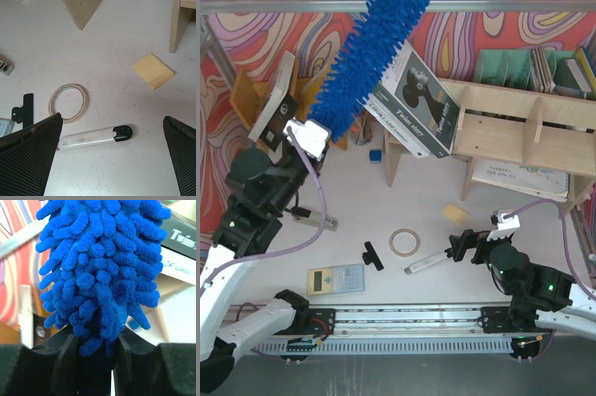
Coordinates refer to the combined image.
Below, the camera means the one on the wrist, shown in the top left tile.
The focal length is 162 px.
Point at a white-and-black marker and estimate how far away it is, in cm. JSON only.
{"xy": [94, 138], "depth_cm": 30.1}
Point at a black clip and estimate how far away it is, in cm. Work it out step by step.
Pixel: (23, 108)
Opposite edges: (12, 110), (33, 110)
Apparent span = 33 - 12 = 21 px
Real span: about 4.6 cm
Depth = focal length * real span / apparent span = 162 * 4.6 / 21 = 35.5 cm
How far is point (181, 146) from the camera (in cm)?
11.0
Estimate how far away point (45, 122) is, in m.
0.118
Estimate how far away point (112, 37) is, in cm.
39.9
